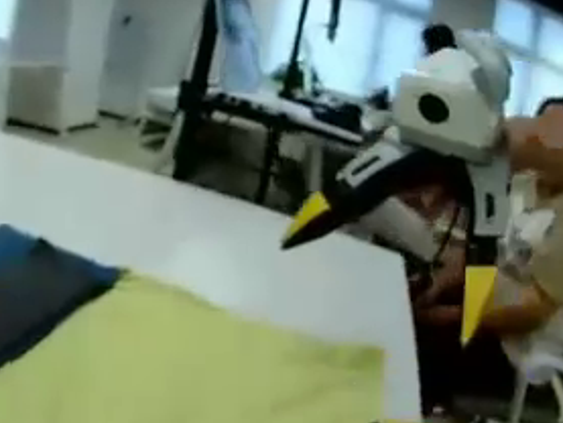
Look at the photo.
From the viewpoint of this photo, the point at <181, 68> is 4.3 metres away.
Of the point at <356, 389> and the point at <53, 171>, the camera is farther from the point at <53, 171>.
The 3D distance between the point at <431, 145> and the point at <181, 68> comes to 4.4 metres.
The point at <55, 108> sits 3.5 metres from the camera.
